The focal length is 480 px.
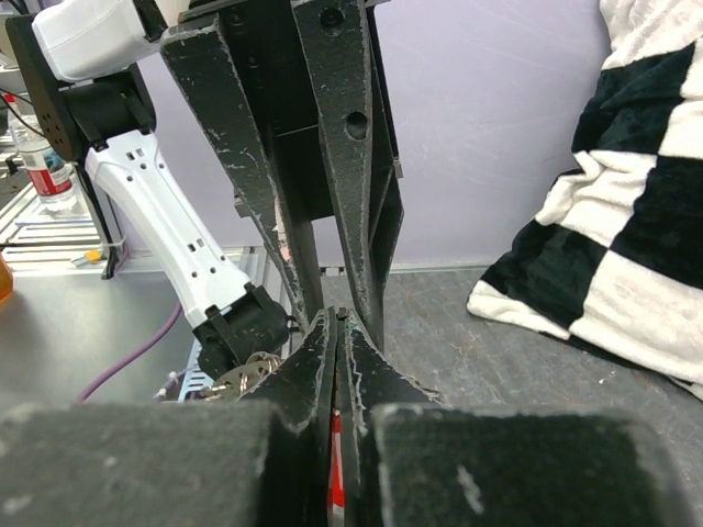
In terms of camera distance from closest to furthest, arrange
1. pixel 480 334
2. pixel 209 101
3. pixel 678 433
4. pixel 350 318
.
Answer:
pixel 350 318
pixel 209 101
pixel 678 433
pixel 480 334

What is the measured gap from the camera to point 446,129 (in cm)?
70.5

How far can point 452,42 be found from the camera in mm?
637

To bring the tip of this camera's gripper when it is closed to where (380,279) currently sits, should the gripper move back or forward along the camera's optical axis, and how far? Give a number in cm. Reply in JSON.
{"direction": "forward", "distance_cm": 4.6}

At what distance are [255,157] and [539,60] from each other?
620mm

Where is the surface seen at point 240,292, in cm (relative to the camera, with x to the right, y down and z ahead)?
(-11.2, 2.9, 47.4)

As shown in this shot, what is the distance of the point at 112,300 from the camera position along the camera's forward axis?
0.699 m

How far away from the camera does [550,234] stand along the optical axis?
0.655 meters

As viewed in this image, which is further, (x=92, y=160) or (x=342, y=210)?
(x=92, y=160)

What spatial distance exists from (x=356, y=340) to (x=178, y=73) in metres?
0.104

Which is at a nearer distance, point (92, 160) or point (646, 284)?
point (92, 160)

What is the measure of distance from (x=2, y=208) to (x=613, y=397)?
116.9 centimetres

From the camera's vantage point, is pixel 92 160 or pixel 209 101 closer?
pixel 209 101

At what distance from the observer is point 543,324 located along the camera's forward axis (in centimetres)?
63.5

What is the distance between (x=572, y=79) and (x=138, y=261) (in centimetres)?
71.4

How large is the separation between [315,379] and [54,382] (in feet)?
2.015

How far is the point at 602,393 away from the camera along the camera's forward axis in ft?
1.834

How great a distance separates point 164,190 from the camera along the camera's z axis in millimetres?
457

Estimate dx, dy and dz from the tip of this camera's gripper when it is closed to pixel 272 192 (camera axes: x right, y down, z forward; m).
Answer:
(-0.023, -0.042, 0.015)

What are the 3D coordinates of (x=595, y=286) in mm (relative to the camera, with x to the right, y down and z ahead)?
(299, 28, 584)

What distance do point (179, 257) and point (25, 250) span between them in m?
0.532

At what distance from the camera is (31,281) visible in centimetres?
73.5

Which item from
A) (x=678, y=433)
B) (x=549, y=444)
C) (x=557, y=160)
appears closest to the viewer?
(x=549, y=444)

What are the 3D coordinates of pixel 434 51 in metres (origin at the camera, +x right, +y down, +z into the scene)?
(0.112, -0.288, 0.643)

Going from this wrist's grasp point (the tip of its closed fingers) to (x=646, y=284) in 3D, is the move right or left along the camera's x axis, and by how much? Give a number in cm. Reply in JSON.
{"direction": "right", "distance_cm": 33.8}

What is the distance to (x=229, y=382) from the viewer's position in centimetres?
47.2

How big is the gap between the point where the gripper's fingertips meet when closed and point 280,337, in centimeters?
34.9
